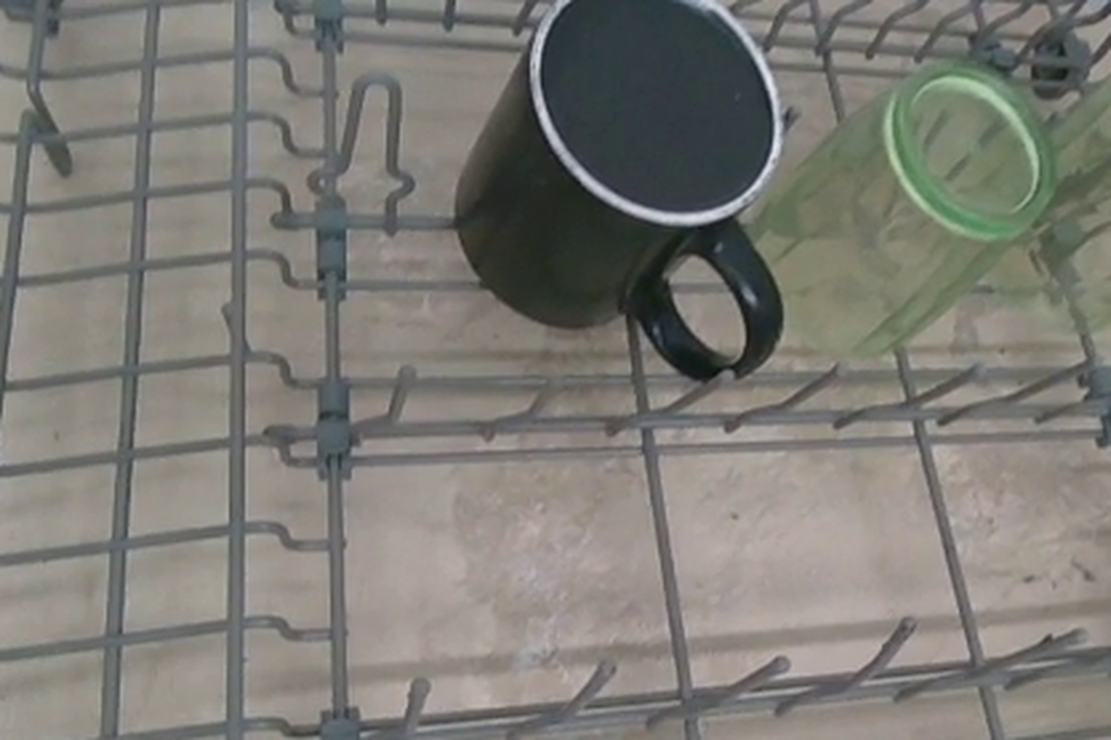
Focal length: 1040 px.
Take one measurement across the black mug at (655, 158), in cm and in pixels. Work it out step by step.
True size: about 11.1 cm
Edges: (596, 322), (713, 2)
Size in pixels = sqrt((713 - 596)^2 + (322 - 2)^2) = 341 px
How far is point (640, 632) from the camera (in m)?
0.379
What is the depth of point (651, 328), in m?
0.367
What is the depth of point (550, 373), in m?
0.412
